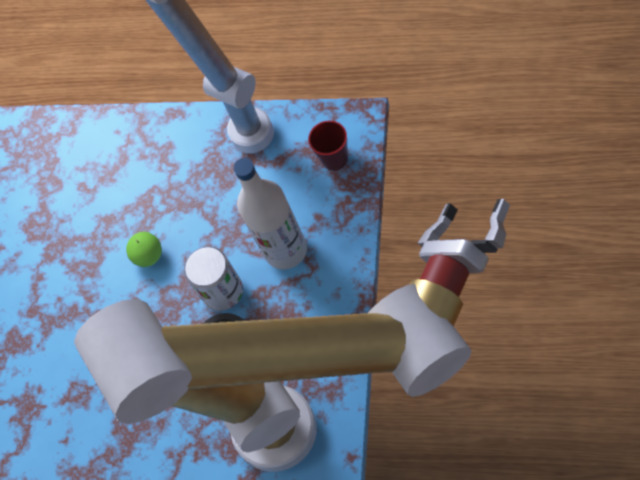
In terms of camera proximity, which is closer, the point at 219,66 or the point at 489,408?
the point at 219,66

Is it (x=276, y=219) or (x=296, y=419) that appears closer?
(x=296, y=419)

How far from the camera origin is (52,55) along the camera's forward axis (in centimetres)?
316.1

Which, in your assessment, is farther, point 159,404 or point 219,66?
point 219,66

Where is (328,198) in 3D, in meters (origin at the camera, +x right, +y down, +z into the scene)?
(0.015, -0.072, 1.969)

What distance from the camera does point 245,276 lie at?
1.936 metres

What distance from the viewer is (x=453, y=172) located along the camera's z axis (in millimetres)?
2790

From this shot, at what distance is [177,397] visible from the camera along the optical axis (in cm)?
137.6

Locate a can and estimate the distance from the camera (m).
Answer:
(213,278), 1.822 m

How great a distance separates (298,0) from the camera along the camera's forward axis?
308.8cm

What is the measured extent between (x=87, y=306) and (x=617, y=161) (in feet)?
4.530

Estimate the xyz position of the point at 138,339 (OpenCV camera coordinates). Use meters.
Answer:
(-0.211, 0.116, 1.325)

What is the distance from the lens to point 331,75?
2970 millimetres

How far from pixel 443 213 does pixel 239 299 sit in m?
0.455

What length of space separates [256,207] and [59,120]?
23.07 inches

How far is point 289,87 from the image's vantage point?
2.978 meters

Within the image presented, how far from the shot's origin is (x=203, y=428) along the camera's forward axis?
1.838 meters

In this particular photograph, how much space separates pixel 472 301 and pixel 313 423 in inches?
37.46
